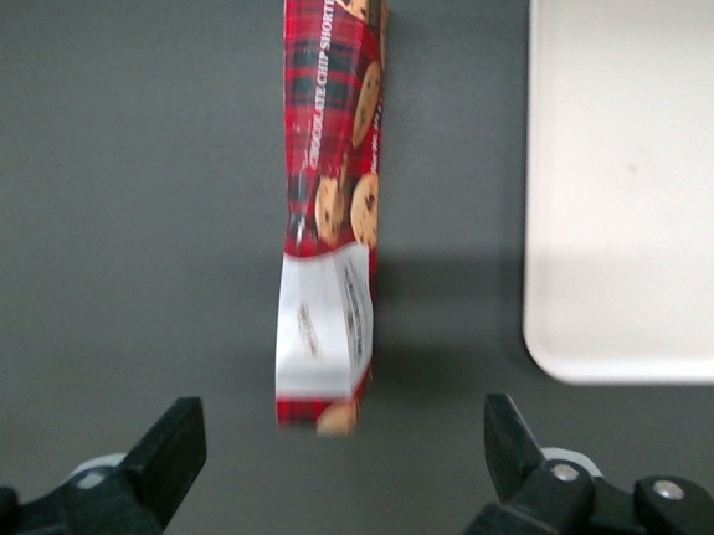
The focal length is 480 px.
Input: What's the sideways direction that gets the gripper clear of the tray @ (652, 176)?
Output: left
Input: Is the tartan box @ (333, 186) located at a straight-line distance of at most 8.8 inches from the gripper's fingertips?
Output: Yes
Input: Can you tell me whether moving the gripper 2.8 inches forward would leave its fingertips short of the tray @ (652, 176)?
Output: Yes
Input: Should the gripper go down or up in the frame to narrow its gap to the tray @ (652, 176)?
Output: up
